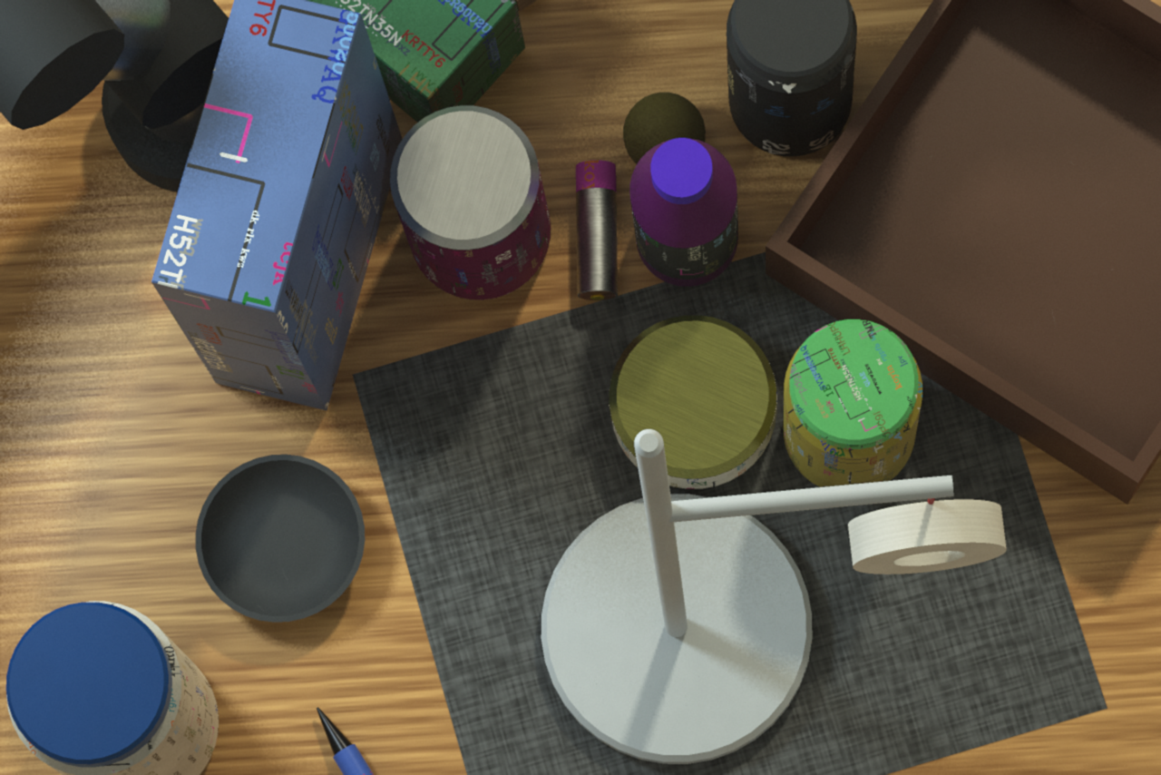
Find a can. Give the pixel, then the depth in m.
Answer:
(472, 201), 1.875 m

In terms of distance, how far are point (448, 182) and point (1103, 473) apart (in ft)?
1.176

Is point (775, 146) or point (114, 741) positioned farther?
point (775, 146)

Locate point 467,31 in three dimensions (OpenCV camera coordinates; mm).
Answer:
(-57, -180, 1930)

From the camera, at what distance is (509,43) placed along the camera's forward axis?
197.4 centimetres

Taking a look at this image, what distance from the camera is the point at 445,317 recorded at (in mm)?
1976

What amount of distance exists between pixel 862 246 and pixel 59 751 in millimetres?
496

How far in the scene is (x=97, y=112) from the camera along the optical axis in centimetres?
201.0

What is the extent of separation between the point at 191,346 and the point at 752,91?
1.069 ft

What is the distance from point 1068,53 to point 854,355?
0.813 ft

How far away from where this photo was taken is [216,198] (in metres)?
1.775

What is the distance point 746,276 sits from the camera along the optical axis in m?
1.973

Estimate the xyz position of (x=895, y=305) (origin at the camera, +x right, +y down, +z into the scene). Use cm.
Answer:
(16.2, -4.2, 196.2)

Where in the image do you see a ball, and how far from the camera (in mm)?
[660,122], 1949 mm

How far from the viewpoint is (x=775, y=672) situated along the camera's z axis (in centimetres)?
191.2

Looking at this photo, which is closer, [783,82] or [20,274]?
[783,82]

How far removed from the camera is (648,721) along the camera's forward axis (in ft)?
6.266

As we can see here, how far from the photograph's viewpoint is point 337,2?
6.356 feet
